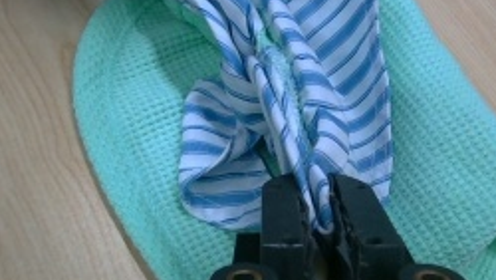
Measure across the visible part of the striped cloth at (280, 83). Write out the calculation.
Physical size ≈ 6.5 cm
Opposite edges: (187, 96), (384, 69)
Apparent size = sqrt((384 - 187)^2 + (96 - 69)^2) = 199 px
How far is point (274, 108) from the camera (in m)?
0.098
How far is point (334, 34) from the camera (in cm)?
13.0
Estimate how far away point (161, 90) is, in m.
0.148
